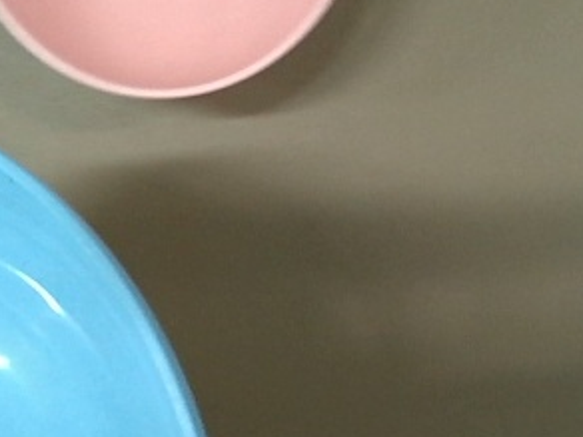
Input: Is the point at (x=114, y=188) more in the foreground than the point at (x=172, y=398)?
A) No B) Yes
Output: A)
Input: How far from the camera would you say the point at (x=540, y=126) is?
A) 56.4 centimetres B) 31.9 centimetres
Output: B)
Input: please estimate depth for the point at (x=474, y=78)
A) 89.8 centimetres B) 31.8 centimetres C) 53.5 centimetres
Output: B)
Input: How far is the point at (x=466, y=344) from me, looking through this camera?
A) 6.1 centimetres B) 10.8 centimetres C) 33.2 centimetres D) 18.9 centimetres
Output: C)
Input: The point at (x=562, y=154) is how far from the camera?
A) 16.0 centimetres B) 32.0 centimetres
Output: B)
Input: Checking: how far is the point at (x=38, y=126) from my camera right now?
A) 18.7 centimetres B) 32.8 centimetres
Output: B)
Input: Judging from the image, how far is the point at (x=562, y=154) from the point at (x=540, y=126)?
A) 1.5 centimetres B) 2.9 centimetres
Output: A)
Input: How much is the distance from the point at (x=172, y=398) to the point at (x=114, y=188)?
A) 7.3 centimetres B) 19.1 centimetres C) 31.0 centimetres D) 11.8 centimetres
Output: B)
